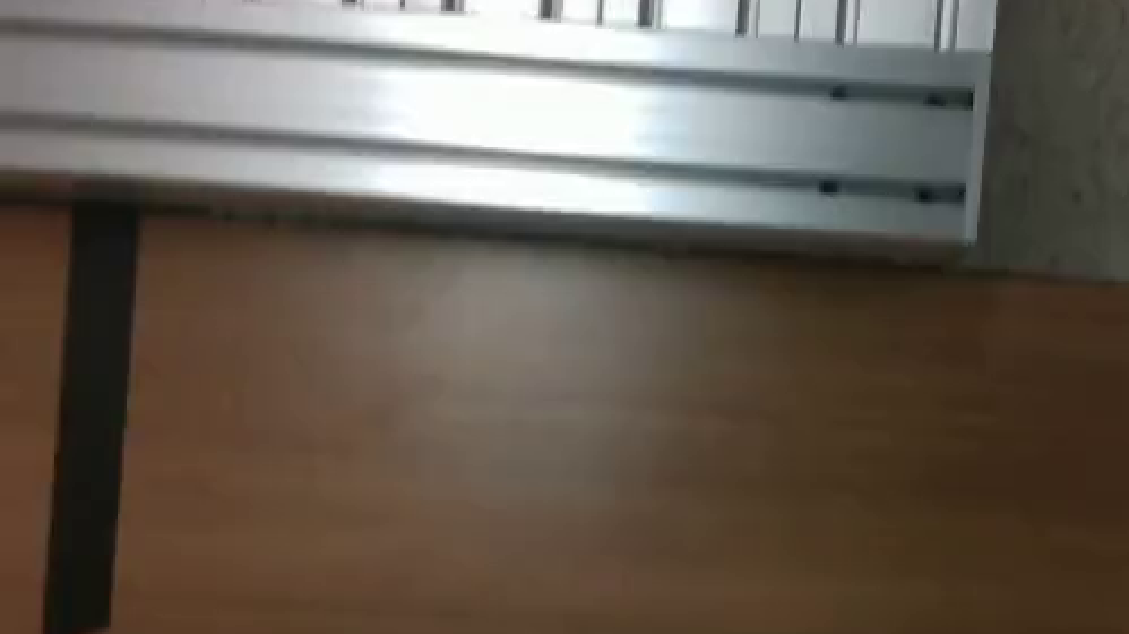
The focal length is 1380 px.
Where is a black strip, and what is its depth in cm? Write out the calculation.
Pixel: (89, 422)
Edges: (58, 422), (126, 427)
Size in pixels = sqrt((126 - 58)^2 + (427 - 422)^2) = 68 px
Actual size ≈ 2.3 cm
Depth = focal length * actual size / size in pixels = 1380 * 2.3 / 68 = 46.7 cm
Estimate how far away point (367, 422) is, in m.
0.480
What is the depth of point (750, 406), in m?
0.479
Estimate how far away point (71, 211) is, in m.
0.483
